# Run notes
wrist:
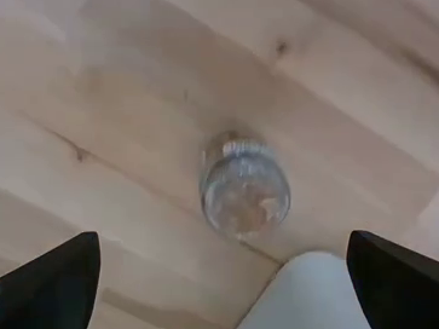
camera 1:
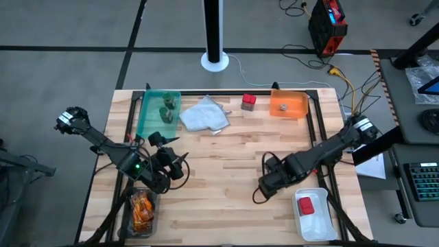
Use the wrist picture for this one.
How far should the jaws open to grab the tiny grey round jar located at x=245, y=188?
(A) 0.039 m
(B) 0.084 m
(A) 0.039 m
